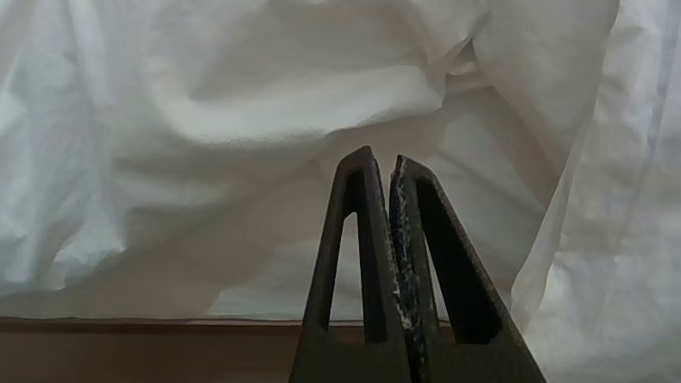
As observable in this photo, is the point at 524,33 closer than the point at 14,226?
Yes

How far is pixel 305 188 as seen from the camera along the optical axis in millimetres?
397

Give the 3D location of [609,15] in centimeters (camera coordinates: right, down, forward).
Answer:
(13.6, -8.9, 27.5)

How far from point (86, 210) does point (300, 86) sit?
6.79 inches

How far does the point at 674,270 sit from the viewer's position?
25.5 cm

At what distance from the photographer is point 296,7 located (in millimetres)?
288

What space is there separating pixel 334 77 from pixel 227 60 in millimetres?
59

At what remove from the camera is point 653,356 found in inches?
10.56

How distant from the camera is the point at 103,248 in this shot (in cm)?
37.0

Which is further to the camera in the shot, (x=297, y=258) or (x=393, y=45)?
(x=297, y=258)

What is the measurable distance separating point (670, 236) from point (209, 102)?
246 mm

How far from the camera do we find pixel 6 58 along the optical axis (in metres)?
0.354

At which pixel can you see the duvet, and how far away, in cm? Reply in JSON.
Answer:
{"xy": [276, 74], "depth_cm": 30.7}

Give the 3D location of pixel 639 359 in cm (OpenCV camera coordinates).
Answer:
(14.9, 8.4, 26.9)

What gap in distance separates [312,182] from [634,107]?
0.707ft

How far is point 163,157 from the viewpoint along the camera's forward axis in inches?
12.51

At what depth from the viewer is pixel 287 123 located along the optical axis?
12.25 inches

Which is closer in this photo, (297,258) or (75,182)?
(75,182)
